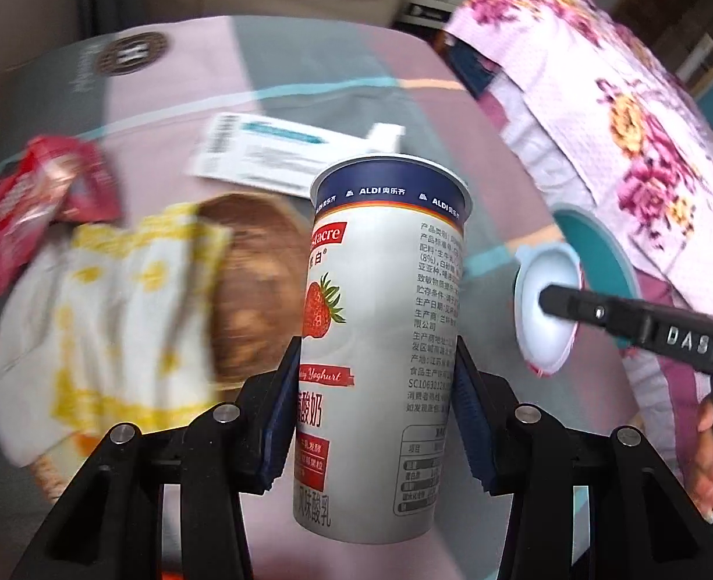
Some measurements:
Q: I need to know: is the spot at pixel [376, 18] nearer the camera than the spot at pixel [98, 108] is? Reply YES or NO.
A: NO.
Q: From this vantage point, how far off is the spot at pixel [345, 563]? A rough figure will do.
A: Roughly 158 millimetres.
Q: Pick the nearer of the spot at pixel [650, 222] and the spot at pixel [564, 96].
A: The spot at pixel [650, 222], by the look of it.
